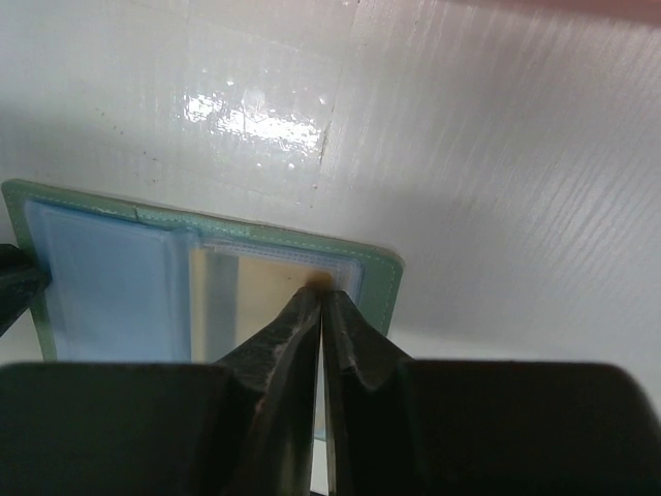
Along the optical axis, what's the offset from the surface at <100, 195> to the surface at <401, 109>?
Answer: -0.032 m
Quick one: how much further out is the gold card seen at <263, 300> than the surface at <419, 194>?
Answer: 0.027 m
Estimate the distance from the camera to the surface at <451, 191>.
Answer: 0.132 m
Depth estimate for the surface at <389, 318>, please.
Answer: 0.159 m
